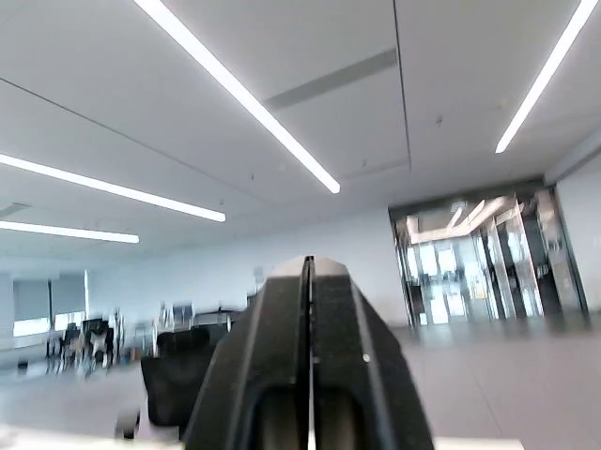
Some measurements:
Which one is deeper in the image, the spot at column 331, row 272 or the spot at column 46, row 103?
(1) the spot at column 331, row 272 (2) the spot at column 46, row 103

2

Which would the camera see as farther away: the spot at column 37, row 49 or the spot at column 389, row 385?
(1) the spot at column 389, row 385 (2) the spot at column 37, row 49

2

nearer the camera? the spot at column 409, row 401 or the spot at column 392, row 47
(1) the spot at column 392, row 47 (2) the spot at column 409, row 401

2

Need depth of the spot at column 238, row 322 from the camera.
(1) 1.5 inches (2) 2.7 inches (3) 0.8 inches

2

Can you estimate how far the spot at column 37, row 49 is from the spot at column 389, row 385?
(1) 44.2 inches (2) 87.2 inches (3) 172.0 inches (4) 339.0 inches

2

